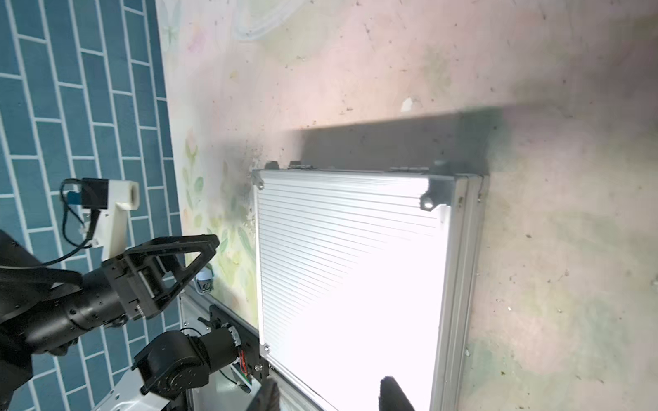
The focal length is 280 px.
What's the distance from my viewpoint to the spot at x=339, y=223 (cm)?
21.9 centimetres
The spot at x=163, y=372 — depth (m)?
0.366 metres
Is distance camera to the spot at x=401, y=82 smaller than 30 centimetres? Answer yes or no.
Yes
